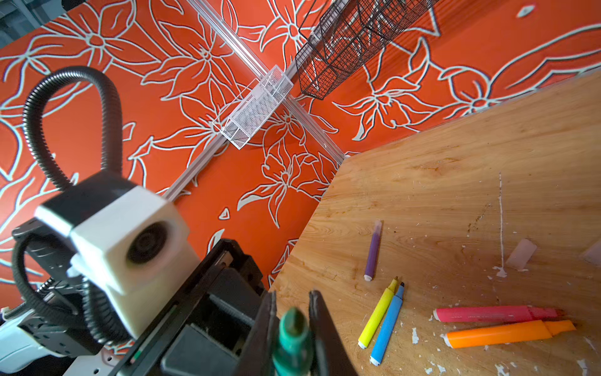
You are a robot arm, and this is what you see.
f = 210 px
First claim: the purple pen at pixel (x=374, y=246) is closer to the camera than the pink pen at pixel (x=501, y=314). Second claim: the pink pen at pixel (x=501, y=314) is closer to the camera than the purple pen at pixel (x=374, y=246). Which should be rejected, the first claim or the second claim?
the first claim
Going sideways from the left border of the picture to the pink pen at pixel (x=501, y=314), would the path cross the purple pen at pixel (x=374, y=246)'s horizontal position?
yes
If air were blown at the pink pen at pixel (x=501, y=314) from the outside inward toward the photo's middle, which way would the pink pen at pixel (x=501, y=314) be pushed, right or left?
left
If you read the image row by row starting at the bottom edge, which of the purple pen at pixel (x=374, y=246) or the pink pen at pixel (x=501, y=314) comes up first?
the pink pen
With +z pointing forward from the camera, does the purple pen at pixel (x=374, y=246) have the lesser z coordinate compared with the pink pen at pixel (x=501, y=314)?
no
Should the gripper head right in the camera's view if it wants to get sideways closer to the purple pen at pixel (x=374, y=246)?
yes
